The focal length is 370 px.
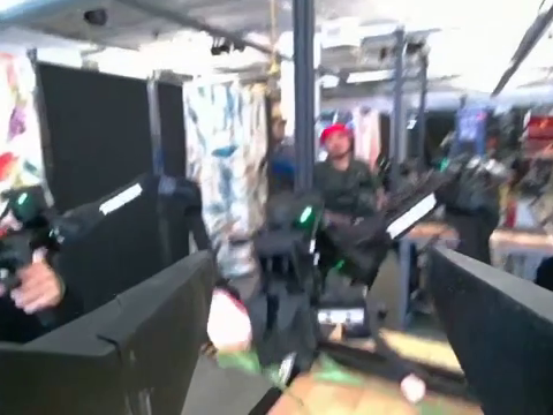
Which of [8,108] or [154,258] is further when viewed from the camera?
[154,258]

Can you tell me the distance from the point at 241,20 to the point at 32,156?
132.27 inches

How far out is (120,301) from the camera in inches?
2.84

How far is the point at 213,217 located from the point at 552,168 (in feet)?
13.075

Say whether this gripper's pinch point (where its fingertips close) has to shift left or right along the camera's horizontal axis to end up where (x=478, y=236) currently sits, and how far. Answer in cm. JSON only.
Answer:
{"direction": "right", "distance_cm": 30.9}

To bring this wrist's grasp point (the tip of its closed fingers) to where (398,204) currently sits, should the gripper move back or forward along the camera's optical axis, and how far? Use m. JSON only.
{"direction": "forward", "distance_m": 0.398}

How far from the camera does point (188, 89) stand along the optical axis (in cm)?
288.6

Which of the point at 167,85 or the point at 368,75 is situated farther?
the point at 368,75

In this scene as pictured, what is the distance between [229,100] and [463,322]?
10.739 ft

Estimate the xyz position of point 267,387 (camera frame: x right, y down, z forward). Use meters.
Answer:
(-0.017, 0.363, 0.750)

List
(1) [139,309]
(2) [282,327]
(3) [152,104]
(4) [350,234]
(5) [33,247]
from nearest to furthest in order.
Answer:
(1) [139,309], (2) [282,327], (4) [350,234], (5) [33,247], (3) [152,104]

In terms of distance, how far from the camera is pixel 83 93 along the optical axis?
2.171 m

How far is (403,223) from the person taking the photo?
499 millimetres

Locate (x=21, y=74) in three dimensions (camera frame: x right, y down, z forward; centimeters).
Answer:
(-125.3, -65.3, 181.2)

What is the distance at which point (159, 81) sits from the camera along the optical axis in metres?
2.690

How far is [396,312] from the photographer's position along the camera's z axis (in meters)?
2.108

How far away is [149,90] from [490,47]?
12.177 feet

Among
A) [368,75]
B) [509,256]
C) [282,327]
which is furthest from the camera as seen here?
[368,75]

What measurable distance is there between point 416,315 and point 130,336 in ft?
7.691

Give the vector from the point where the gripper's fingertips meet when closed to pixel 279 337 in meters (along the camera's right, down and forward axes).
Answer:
(-0.008, 0.113, 0.266)

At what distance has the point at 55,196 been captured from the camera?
206.5cm

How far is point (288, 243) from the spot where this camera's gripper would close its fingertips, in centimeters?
27.5

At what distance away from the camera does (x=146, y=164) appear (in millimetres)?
2641

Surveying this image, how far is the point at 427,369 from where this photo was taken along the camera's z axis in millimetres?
753

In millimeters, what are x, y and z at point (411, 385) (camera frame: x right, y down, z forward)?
(261, 343, 713)

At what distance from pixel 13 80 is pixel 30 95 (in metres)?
0.104
